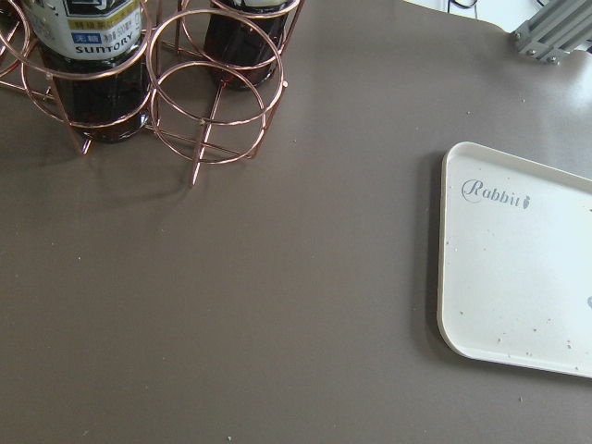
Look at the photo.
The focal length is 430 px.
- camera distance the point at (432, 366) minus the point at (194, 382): 0.06 meters
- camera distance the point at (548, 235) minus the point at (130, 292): 0.14 meters
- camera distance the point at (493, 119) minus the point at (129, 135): 0.14 meters
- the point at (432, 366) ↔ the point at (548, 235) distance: 0.21 meters
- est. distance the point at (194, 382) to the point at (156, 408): 0.03 meters
